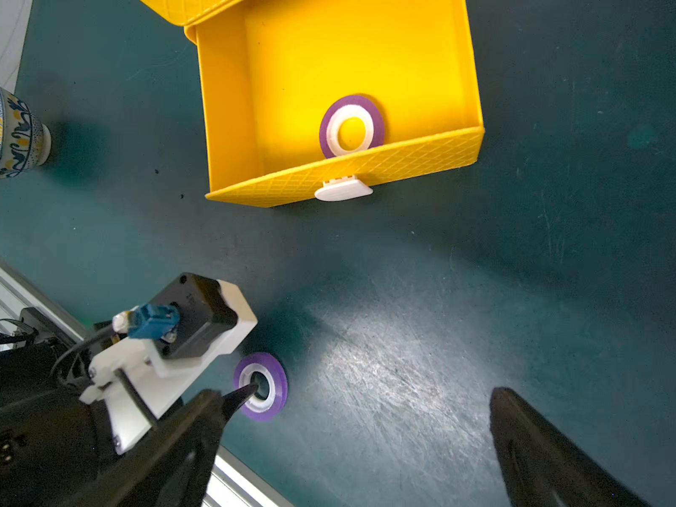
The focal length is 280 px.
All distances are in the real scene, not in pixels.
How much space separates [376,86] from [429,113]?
5.1 centimetres

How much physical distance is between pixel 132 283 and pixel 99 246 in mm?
74

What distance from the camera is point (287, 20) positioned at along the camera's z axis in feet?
0.84

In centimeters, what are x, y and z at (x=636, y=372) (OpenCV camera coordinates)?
(18.1, 6.7, 16.8)

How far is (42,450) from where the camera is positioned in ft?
0.47

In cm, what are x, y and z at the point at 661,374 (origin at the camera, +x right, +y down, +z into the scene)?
(19.1, 6.7, 16.3)

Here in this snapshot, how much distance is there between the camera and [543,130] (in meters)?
0.19

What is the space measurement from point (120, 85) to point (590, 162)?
48.3cm

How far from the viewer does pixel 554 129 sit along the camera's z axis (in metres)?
0.18

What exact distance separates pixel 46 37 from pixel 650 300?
28.75 inches

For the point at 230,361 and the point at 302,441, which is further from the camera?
the point at 230,361

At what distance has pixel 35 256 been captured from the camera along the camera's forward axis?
0.41 m

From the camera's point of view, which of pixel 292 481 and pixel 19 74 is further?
pixel 19 74

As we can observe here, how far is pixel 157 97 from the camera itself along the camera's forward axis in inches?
12.91

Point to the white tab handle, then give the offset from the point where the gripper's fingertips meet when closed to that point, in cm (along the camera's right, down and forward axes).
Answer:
[343,192], offset (-0.3, -9.1, 10.7)

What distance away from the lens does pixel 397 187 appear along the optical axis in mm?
224

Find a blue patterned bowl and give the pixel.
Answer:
(1, 131)

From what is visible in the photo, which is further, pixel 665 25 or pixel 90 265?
pixel 90 265

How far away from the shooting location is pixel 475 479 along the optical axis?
198 mm
